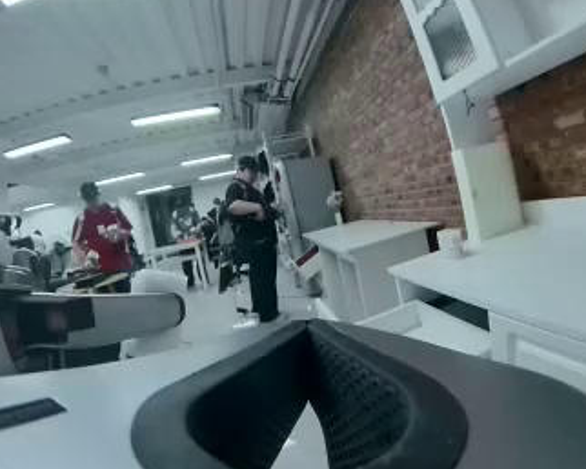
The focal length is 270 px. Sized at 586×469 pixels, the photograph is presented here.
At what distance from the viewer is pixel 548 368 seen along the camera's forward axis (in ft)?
1.060

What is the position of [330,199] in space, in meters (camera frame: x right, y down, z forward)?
(0.329, -0.310, 2.405)

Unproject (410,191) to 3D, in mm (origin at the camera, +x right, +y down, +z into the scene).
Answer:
(760, -263, 1667)

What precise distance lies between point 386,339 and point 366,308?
1.423m

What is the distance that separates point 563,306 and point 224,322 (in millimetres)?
2844

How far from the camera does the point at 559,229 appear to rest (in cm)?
64.2

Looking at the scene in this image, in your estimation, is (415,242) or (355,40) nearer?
(415,242)

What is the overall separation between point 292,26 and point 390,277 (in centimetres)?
204.1

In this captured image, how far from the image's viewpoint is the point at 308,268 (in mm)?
2226

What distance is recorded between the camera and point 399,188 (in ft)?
5.844

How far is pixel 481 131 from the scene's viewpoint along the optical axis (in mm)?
844

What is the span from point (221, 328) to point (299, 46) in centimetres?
282.5

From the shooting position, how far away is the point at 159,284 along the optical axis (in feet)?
0.671

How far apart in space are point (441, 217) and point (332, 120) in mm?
1658

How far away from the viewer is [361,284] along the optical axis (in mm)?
1413

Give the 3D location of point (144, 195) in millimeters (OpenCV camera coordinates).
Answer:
(-2384, -563, 4153)

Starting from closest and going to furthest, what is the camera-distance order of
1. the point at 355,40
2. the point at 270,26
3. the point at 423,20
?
the point at 423,20 < the point at 355,40 < the point at 270,26

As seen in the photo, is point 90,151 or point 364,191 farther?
point 90,151

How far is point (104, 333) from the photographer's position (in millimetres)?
158

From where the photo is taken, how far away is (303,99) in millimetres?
3372

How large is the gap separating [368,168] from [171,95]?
2.560 metres

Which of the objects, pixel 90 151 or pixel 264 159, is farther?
pixel 90 151

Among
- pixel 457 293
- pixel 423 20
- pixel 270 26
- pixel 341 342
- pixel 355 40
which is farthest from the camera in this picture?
pixel 270 26
